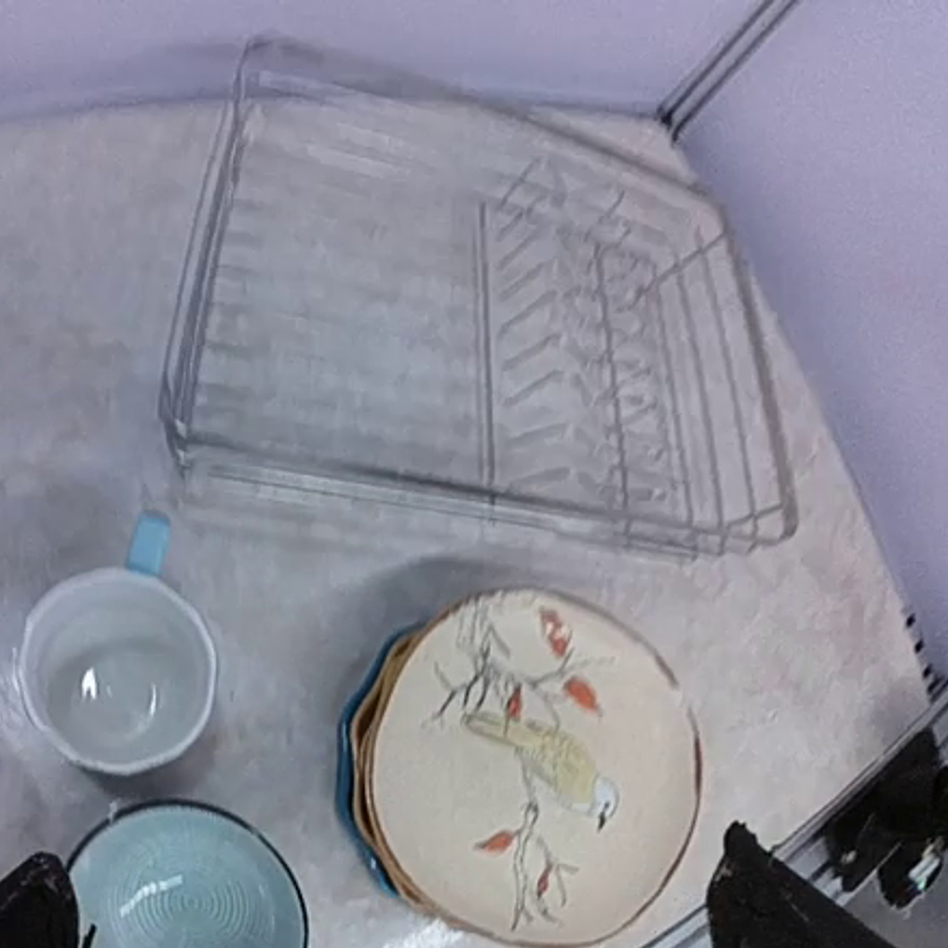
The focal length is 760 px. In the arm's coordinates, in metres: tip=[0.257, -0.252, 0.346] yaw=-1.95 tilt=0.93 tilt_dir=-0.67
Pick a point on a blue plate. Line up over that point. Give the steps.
Blue plate: at (191, 901)
Spot straight below the gripper: (178, 853)
Offset right in the picture ~ 0.008 m
Offset up in the picture ~ -0.025 m
Picture right, in the arm's axes = (cos(yaw), sin(yaw)) = (cos(-1.95), sin(-1.95)) = (-0.370, -0.929)
Picture up, in the arm's axes = (-sin(yaw), cos(yaw)) = (0.929, -0.370)
Move = offset right * picture right + offset up * picture up = 0.008 * (-0.370, -0.929) + (-0.025) * (0.929, -0.370) = (-0.026, 0.002) m
Goal = tip + move = (0.257, -0.252) + (-0.026, 0.002) = (0.231, -0.250) m
Length of the move = sqrt((-0.026)**2 + 0.002**2) = 0.026 m
Lined up to begin with (within 0.02 m)? 0.026 >= 0.02, so no
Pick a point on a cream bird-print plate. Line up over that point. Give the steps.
Cream bird-print plate: at (536, 776)
Spot straight below the gripper: (178, 853)
Offset right in the picture ~ 0.187 m
Offset up in the picture ~ 0.040 m
Picture right, in the arm's axes = (cos(yaw), sin(yaw)) = (cos(-1.95), sin(-1.95)) = (-0.370, -0.929)
Picture up, in the arm's axes = (-sin(yaw), cos(yaw)) = (0.929, -0.370)
Move = offset right * picture right + offset up * picture up = 0.187 * (-0.370, -0.929) + 0.040 * (0.929, -0.370) = (-0.032, -0.189) m
Goal = tip + move = (0.257, -0.252) + (-0.032, -0.189) = (0.225, -0.441) m
Length of the move = sqrt((-0.032)**2 + (-0.189)**2) = 0.192 m
Lined up to begin with (within 0.02 m)? 0.192 >= 0.02, so no
